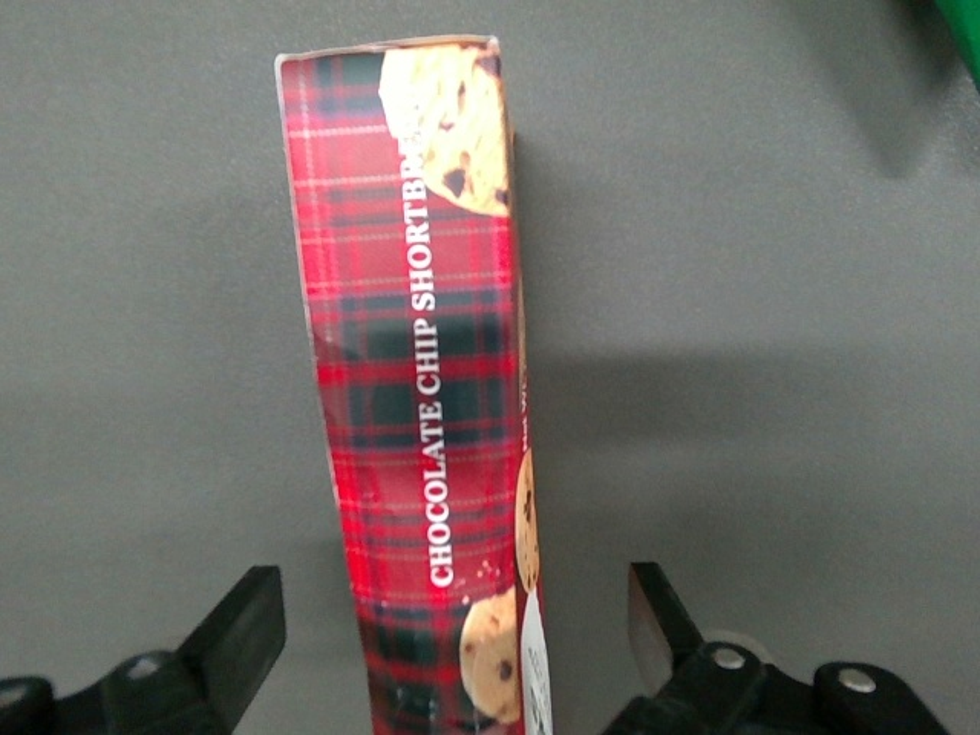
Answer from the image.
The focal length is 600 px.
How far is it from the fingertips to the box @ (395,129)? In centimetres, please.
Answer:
11.3 centimetres
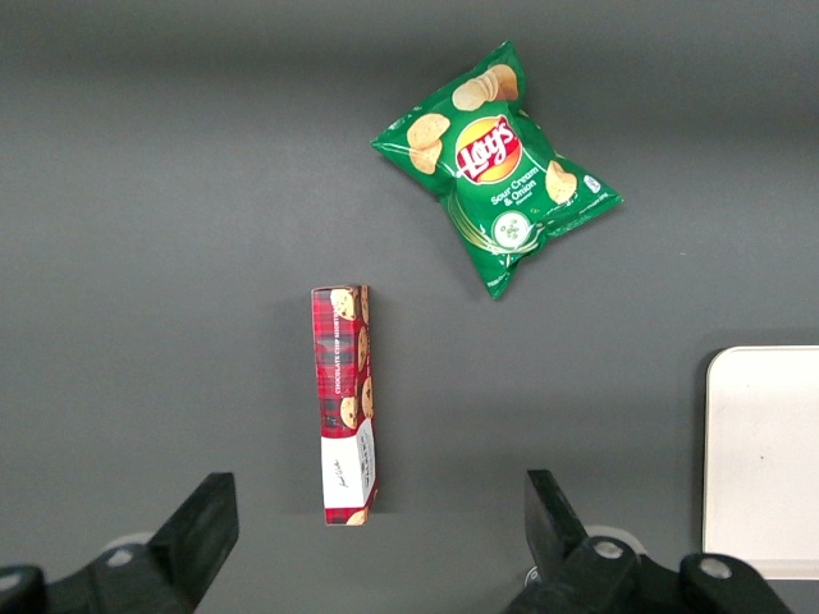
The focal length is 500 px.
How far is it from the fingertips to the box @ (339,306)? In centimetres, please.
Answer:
31.8 centimetres
